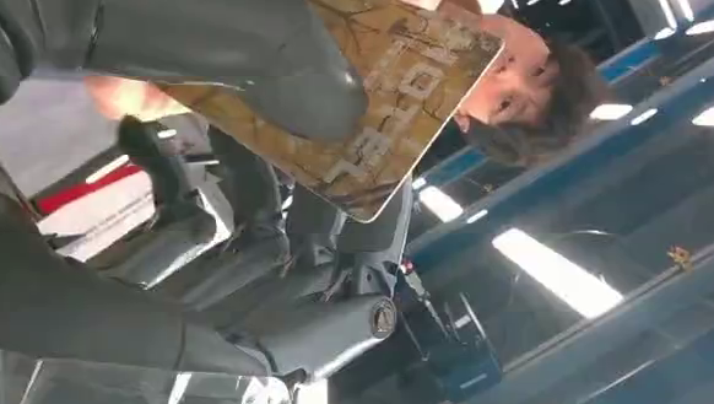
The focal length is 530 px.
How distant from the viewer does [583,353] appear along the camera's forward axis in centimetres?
226.8

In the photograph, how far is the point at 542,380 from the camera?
7.474ft

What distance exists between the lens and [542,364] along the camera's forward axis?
2266 mm

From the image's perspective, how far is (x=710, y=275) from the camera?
2.252 meters
